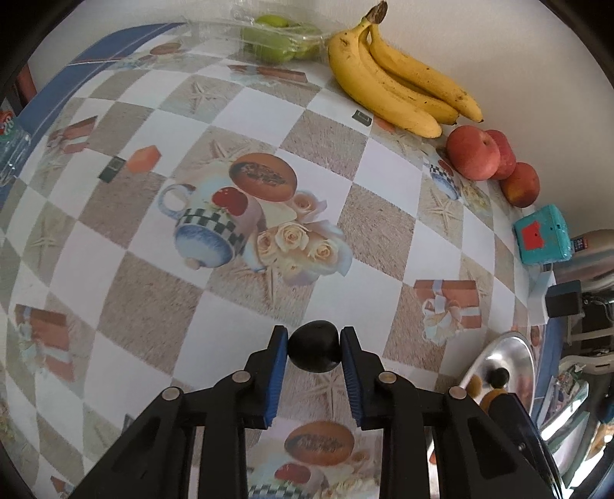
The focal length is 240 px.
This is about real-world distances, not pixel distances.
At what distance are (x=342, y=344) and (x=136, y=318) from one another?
0.13 m

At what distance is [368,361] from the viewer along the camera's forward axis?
89 mm

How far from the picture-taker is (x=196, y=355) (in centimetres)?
12.9

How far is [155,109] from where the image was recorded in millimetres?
147

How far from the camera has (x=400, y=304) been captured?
0.17 m

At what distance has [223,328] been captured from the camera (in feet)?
0.45

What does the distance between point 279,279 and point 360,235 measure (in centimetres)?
7.0

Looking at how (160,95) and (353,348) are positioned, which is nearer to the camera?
(353,348)

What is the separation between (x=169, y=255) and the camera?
5.38 inches

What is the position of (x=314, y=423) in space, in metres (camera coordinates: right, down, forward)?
(0.003, 0.106, 0.139)

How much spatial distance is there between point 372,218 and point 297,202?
0.203 ft

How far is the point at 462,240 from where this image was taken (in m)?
0.21

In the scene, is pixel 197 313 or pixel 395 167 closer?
pixel 197 313

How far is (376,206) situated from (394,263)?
0.05m

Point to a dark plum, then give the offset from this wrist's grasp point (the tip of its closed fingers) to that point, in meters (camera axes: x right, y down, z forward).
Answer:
[315,346], offset (0.002, 0.002, -0.021)

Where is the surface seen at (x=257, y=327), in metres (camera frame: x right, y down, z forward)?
(-0.034, 0.036, 0.144)

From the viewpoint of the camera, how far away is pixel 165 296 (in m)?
0.13
